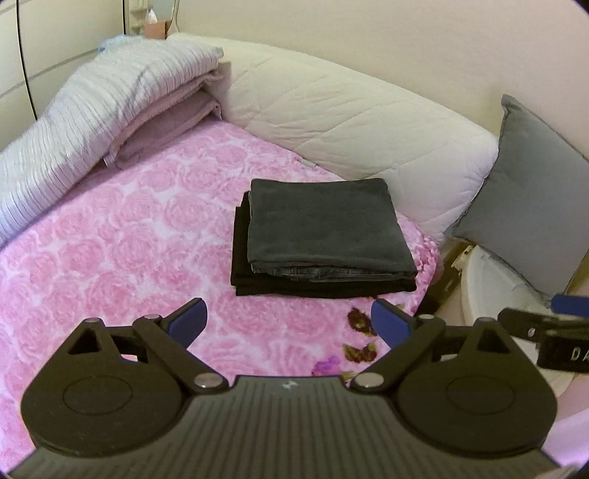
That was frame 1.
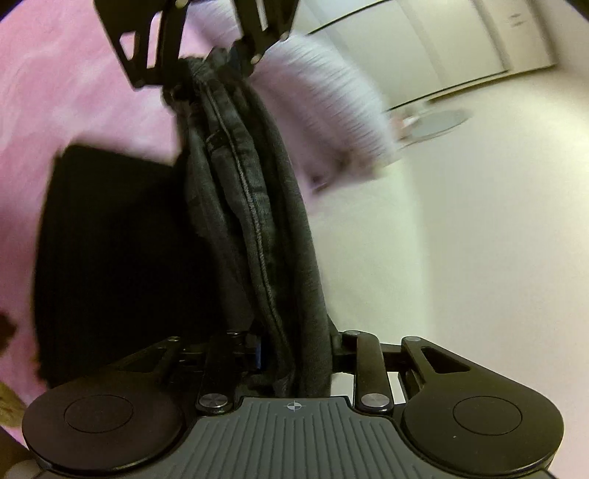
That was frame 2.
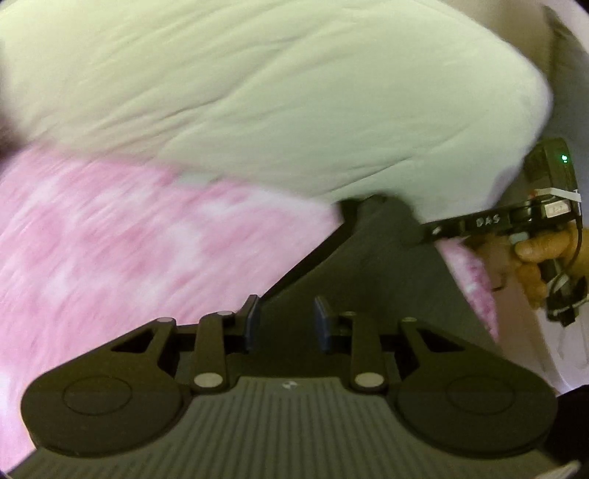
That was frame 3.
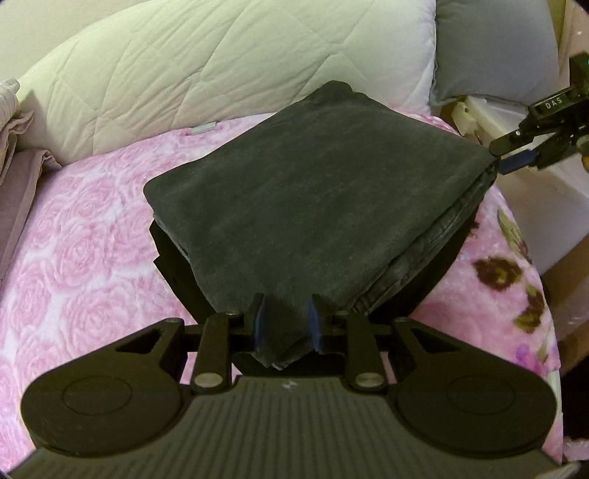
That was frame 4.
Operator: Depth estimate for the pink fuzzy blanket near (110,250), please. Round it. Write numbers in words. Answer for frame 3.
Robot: twenty-five centimetres
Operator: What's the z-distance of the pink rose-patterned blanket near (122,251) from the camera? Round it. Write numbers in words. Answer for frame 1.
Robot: fifty-two centimetres
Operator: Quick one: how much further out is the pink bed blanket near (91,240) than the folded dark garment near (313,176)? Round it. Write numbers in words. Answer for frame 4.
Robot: twelve centimetres
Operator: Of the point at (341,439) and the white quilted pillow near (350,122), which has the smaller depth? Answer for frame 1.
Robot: the point at (341,439)
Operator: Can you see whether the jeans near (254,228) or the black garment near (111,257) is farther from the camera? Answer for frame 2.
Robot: the black garment
